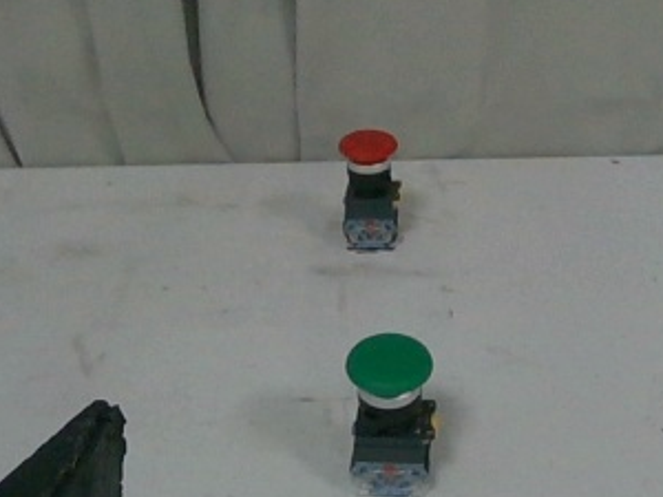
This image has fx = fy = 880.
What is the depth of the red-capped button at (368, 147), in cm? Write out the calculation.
True size ≈ 3.7 cm
Opposite edges: (339, 147), (396, 147)
Size in the image = 396 − 339 = 57 px
Distance from the camera = focal length × true size ÷ size in the image = 880 × 3.7 ÷ 57 = 57.1 cm
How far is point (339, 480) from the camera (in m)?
0.427
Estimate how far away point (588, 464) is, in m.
0.432
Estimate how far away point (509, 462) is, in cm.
43.4
